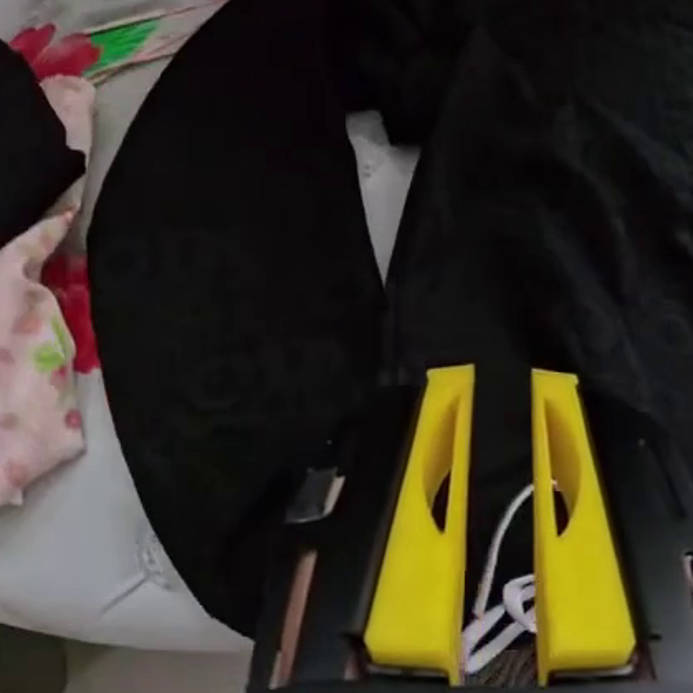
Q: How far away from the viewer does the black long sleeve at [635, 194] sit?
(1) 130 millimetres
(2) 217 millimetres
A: 2
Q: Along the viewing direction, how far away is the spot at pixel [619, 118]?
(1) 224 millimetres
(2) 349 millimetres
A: 1
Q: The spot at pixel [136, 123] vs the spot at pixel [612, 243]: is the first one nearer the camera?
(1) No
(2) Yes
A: 1
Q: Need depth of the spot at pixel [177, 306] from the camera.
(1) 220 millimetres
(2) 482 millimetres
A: 1
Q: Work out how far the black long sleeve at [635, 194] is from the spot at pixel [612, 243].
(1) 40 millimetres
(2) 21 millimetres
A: 1
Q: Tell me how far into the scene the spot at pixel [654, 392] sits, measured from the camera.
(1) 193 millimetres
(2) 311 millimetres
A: 1
